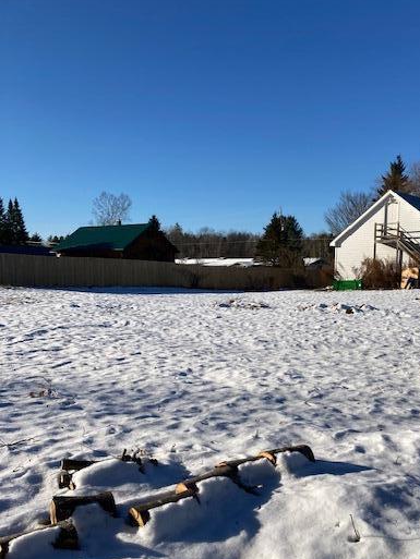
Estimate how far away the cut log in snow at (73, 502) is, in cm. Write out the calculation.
Edges: (49, 511), (115, 501)
True size ~ 39.0 cm
Apparent size = sqrt((115 - 49)**2 + (511 - 501)**2) = 67 px
Focal length ~ 480 px
Distance = focal length * true size / apparent size = 480 * 39.0 / 67 = 279.4 cm
